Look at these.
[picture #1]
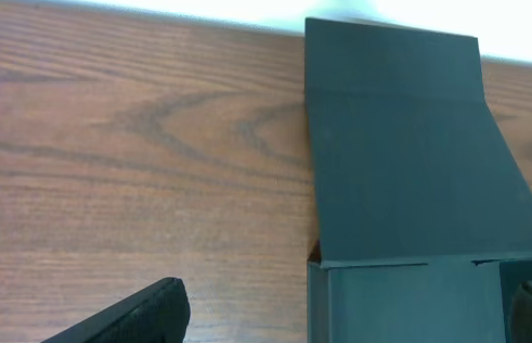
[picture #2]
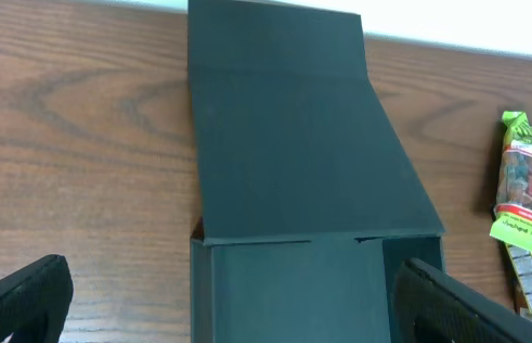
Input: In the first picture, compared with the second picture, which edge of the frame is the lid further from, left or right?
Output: left
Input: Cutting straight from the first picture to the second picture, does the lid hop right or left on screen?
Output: left
